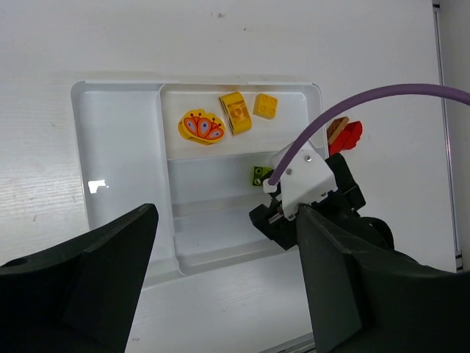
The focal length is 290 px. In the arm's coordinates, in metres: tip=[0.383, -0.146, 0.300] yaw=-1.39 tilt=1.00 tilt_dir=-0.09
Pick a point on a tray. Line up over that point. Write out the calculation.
Tray: pixel (136, 158)
Spot straight below the gripper: (153, 202)
Gap right in the image: about -0.025 m
Gap up in the image: about 0.059 m
Image right, in the arm's axes = (cos(yaw), sin(yaw)) = (cos(-1.39), sin(-1.39)) = (0.180, -0.984)
Image up, in the arm's axes = (-sin(yaw), cos(yaw)) = (0.984, 0.180)
Move = gap right * image right + gap up * image up = -0.025 * (0.180, -0.984) + 0.059 * (0.984, 0.180) = (0.054, 0.035) m
New position = tip + move = (0.383, -0.146) + (0.054, 0.035) = (0.437, -0.111) m
Length of the move = sqrt(0.054^2 + 0.035^2) = 0.064 m
Lined up before the move (within 0.02 m)? 0.064 >= 0.02, so no
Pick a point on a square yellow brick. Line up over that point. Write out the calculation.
Square yellow brick: pixel (265, 108)
Spot straight below the gripper: (153, 202)
Gap right in the image: about 0.163 m
Gap up in the image: about 0.146 m
Image right, in the arm's axes = (cos(yaw), sin(yaw)) = (cos(-1.39), sin(-1.39)) = (0.180, -0.984)
Image up, in the arm's axes = (-sin(yaw), cos(yaw)) = (0.984, 0.180)
Move = gap right * image right + gap up * image up = 0.163 * (0.180, -0.984) + 0.146 * (0.984, 0.180) = (0.173, -0.134) m
New position = tip + move = (0.383, -0.146) + (0.173, -0.134) = (0.556, -0.280) m
Length of the move = sqrt(0.173^2 + (-0.134)^2) = 0.219 m
Lined up before the move (within 0.02 m)? 0.219 >= 0.02, so no
